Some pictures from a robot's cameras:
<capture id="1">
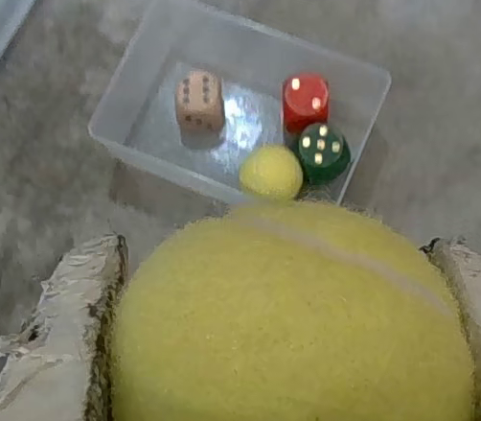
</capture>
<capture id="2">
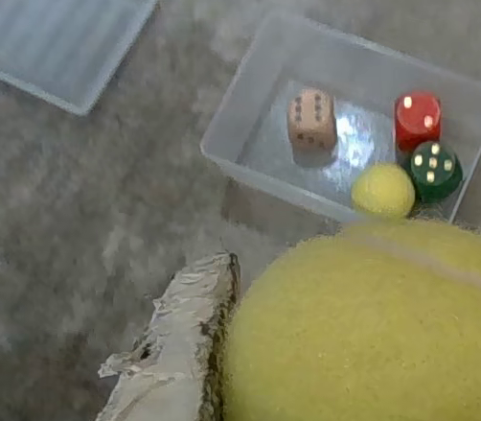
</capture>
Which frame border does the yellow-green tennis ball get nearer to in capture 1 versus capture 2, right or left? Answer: left
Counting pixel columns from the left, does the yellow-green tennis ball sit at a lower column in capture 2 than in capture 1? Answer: no
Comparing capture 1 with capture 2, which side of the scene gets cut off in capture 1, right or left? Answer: left
